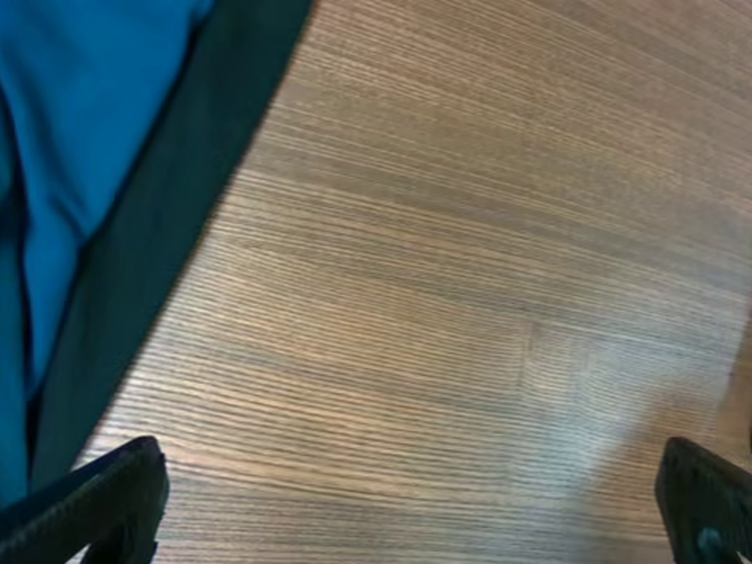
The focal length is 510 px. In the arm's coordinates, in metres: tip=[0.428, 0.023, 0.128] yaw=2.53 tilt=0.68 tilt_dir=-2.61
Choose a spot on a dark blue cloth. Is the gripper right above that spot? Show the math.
Dark blue cloth: at (44, 72)
Going straight down, the gripper lands at: (314, 403)
Gap right in the picture ≈ -0.112 m
Gap up in the picture ≈ 0.128 m
Picture right, in the arm's axes = (cos(yaw), sin(yaw)) = (cos(2.53), sin(2.53)) = (-0.819, 0.574)
Picture up, in the arm's axes = (-sin(yaw), cos(yaw)) = (-0.574, -0.819)
Move = gap right × picture right + gap up × picture up = -0.112 × (-0.819, 0.574) + 0.128 × (-0.574, -0.819) = (0.018, -0.169) m
New position = tip + move = (0.428, 0.023) + (0.018, -0.169) = (0.446, -0.146) m
Length of the move = √(0.018² + (-0.169)²) = 0.170 m
Lined up (within 0.02 m)? 0.170 ≥ 0.02, so no
